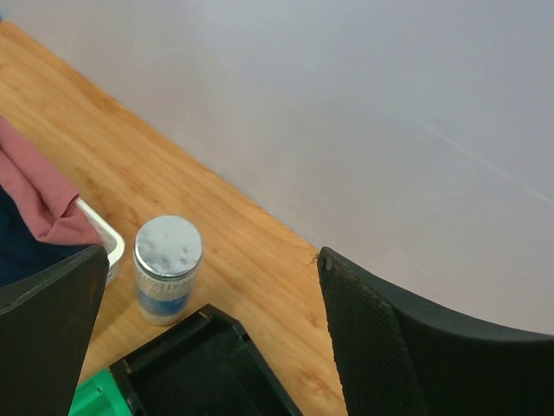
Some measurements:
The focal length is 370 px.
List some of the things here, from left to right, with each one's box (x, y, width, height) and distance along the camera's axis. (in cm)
- black plastic tray: [110, 304, 191, 112]; 40.4 cm
- white lidded bottle: [133, 215, 70, 110]; 30.7 cm

